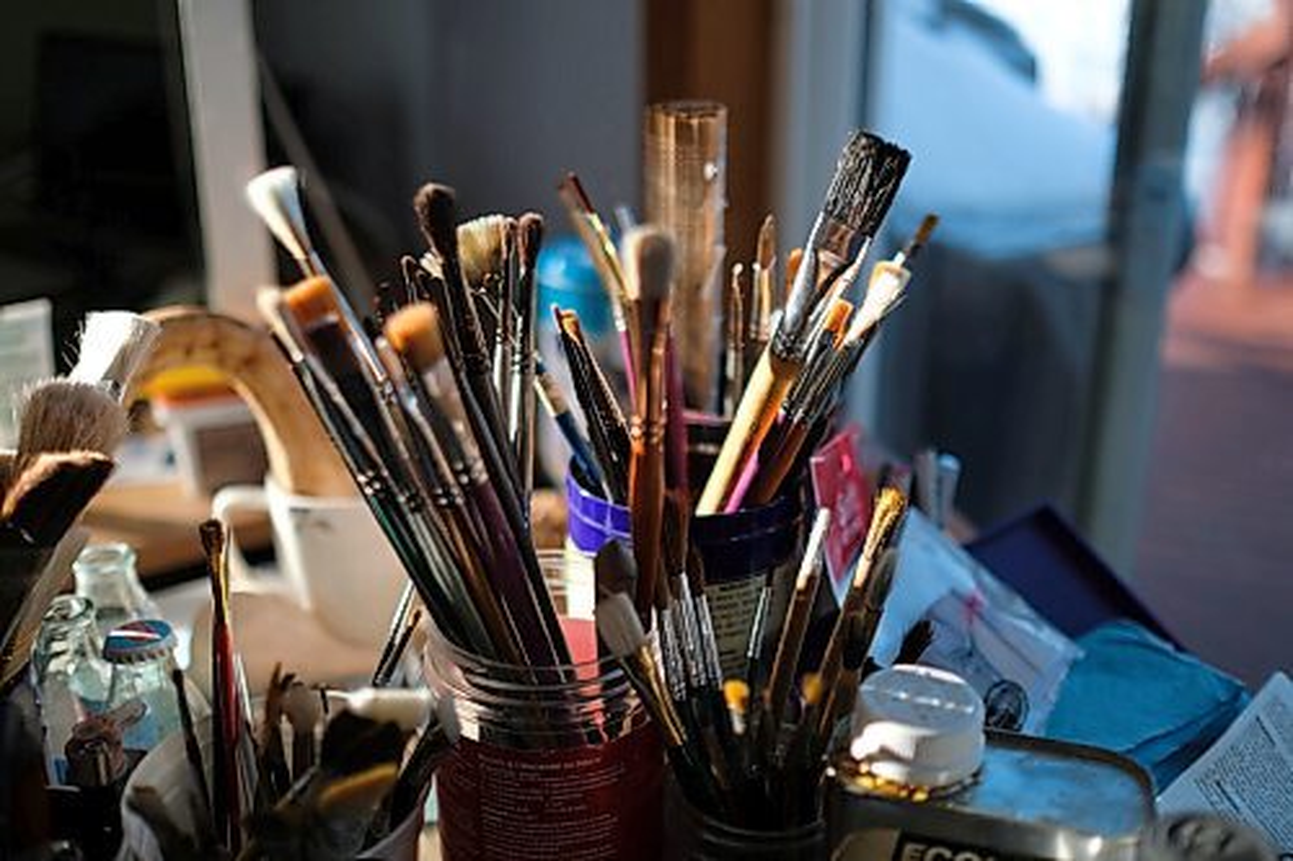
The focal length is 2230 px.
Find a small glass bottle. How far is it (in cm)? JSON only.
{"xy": [68, 676], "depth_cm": 84.7}
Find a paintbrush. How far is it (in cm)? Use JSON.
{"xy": [650, 399], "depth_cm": 73.7}
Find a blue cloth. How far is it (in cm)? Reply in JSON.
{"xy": [1144, 699], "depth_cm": 91.4}
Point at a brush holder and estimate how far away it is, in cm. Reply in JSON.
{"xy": [720, 557], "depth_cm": 80.8}
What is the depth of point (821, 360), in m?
0.80
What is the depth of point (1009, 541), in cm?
100.1
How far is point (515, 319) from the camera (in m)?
0.81
